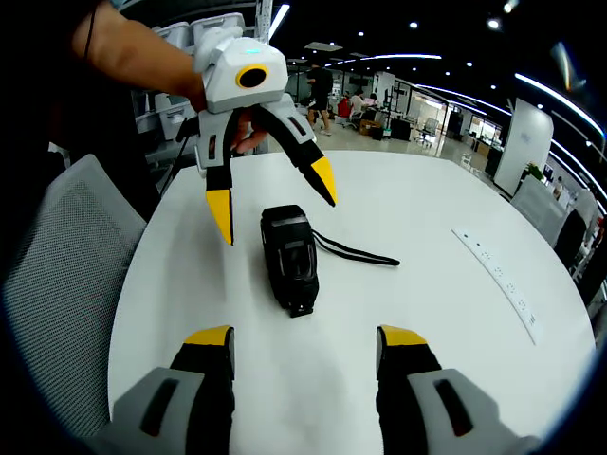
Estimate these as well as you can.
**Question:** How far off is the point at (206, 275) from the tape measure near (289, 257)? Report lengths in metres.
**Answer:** About 0.124 metres.

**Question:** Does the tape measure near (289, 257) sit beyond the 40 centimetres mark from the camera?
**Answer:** No.

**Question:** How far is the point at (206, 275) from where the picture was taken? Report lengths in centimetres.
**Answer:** About 22.6 centimetres.

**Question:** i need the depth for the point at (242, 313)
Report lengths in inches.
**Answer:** About 7.6 inches.

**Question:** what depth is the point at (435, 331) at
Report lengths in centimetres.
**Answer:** About 17.5 centimetres.

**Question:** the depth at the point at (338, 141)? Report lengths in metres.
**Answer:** About 3.521 metres.

